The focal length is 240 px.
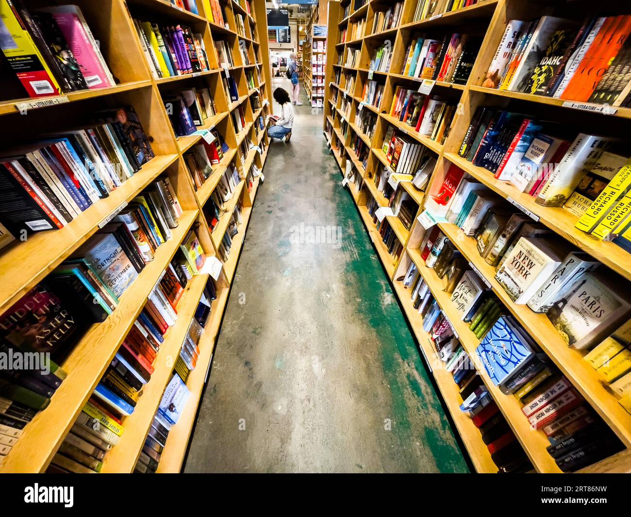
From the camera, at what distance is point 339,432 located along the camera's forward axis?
50.7 inches

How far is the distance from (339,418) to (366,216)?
2.13 m

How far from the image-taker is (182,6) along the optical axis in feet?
4.87

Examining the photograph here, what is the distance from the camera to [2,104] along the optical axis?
0.51m

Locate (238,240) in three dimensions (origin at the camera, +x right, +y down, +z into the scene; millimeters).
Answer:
(-787, -187, 2393)

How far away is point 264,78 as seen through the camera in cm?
467

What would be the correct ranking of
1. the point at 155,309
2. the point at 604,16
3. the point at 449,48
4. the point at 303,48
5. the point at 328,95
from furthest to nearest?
the point at 303,48
the point at 328,95
the point at 449,48
the point at 155,309
the point at 604,16

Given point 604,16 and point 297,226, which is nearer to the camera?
point 604,16

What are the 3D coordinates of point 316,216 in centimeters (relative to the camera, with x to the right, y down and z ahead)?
(2, -55, 306)

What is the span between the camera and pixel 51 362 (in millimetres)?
669

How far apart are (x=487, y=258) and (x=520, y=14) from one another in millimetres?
1004

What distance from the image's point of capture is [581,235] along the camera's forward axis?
2.41ft

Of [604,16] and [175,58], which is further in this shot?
[175,58]

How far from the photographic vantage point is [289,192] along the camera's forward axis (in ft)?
11.7

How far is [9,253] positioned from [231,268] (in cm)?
146

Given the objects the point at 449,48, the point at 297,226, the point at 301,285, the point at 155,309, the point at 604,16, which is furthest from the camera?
the point at 297,226

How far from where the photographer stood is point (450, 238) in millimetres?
1309

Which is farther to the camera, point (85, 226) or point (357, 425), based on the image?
point (357, 425)

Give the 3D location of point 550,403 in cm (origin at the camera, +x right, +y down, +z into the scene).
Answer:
(88, 54, 88)

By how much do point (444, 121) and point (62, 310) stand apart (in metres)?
1.97

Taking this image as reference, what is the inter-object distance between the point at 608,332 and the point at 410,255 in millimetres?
1054

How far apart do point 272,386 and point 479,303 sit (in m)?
1.27

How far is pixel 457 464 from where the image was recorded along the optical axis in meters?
1.19
